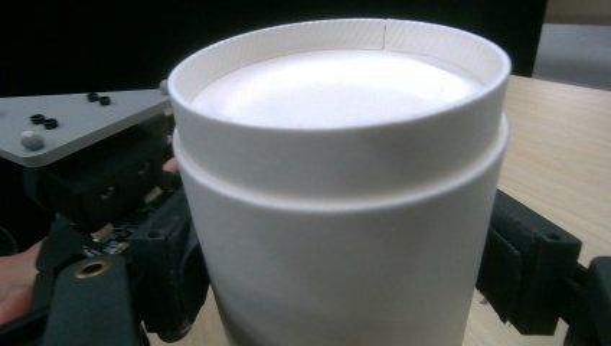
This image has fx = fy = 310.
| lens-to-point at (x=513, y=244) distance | 7.2 cm |
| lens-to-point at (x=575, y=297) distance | 6.4 cm |
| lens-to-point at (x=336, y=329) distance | 6.1 cm |
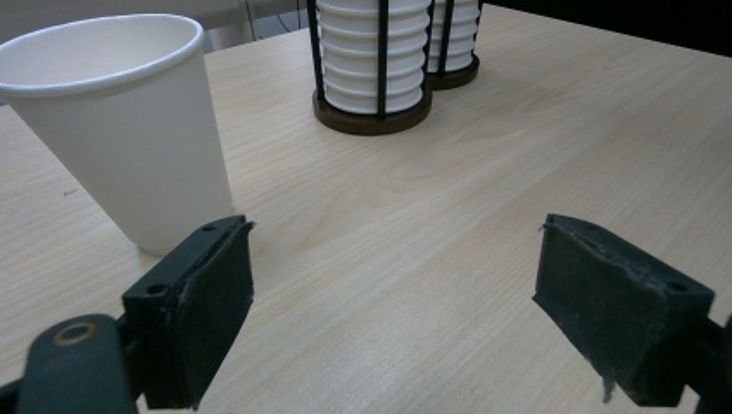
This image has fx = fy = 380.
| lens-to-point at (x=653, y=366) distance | 6.6 cm |
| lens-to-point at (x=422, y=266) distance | 20.2 cm |
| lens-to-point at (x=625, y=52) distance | 41.8 cm |
